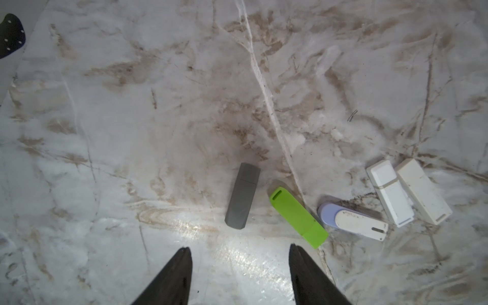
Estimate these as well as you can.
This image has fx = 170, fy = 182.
Verify: TCP axis passes within 1.9 centimeters of the lime-green usb flash drive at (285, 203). Reply YES or NO.
Answer:
NO
From the tips of the fingers, how far forward along the approach axis is the lime-green usb flash drive?
Answer:
5.1 centimeters
